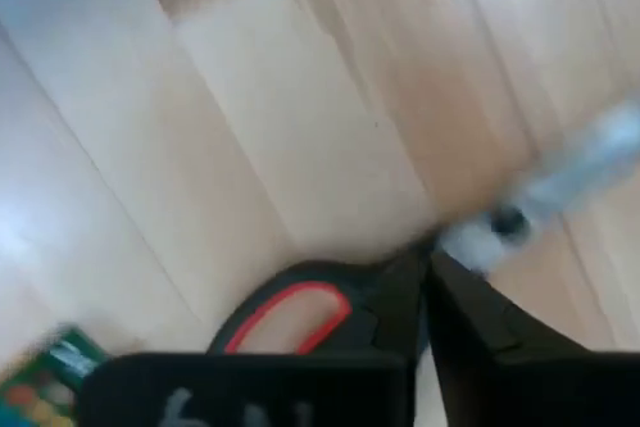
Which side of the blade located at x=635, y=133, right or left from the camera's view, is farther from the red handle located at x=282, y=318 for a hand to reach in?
right
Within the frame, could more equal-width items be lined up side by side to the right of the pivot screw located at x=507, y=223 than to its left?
no
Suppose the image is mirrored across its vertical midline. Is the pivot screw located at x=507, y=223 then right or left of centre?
left
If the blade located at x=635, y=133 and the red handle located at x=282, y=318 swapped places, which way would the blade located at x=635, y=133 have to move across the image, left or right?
left
